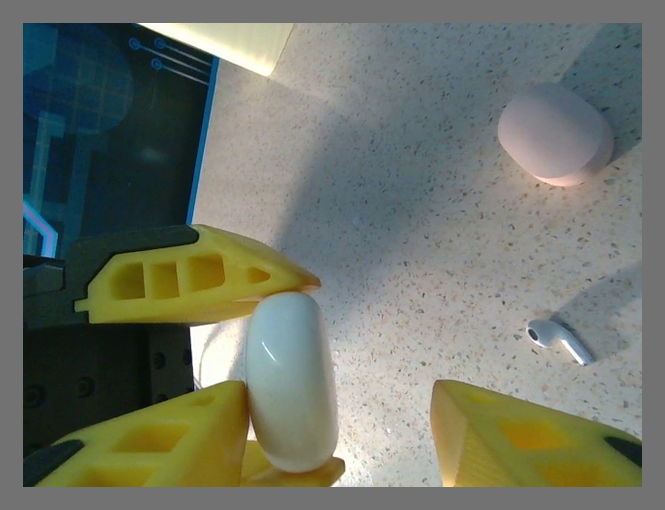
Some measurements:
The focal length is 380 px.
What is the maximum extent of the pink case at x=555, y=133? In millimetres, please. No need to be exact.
I make the pink case at x=555, y=133 about 59 mm.

